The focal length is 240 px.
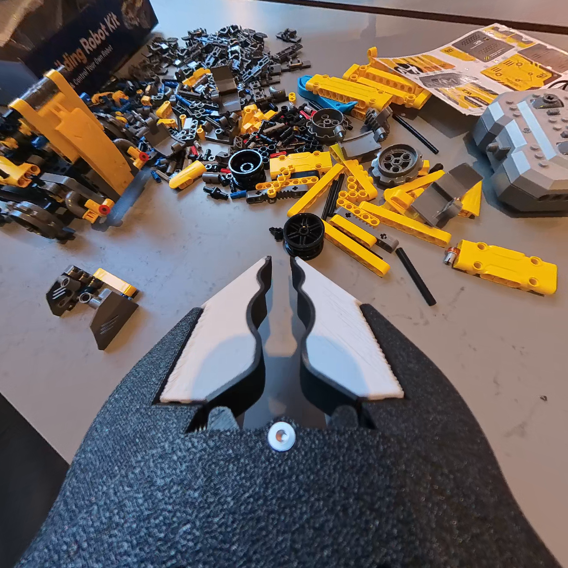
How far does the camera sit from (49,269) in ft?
0.677

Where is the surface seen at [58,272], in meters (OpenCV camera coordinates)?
(-0.193, -0.010, 0.204)

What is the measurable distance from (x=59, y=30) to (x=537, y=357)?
1.750 feet

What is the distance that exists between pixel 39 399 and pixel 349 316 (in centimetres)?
21.4

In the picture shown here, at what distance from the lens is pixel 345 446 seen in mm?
50

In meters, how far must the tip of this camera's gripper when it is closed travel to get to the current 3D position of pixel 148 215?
0.151

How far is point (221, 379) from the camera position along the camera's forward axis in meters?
0.068

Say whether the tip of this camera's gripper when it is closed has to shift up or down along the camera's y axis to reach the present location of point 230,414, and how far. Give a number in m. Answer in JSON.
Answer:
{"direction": "down", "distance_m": 0.046}

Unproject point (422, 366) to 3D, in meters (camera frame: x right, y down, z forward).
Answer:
(0.042, 0.025, 0.072)

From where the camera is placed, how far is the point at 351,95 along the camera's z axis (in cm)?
23.4

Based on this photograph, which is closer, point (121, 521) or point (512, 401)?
point (121, 521)

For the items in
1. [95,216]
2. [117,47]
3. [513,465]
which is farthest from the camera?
[117,47]

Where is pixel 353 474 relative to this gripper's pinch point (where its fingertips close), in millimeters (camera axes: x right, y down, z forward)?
(14, 51, -107)

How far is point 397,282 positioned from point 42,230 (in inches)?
11.23

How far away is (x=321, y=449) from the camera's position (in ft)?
0.163

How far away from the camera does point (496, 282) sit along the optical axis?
16.3 centimetres

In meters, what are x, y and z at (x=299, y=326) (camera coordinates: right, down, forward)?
(0.011, 0.030, 0.165)

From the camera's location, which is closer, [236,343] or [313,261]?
[236,343]

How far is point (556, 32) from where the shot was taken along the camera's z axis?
0.279 m

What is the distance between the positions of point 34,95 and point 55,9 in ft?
0.845

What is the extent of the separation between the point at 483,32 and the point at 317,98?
22.9 centimetres

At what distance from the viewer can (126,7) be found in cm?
32.3

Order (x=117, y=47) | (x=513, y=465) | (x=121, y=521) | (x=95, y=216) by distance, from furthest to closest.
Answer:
1. (x=117, y=47)
2. (x=95, y=216)
3. (x=513, y=465)
4. (x=121, y=521)

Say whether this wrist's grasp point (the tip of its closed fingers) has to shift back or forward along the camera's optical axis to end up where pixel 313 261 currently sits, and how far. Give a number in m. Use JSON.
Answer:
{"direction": "forward", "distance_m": 0.032}

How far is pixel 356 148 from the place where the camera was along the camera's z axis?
214 mm

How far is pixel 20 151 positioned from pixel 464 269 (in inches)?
14.54

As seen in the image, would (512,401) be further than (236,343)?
Yes
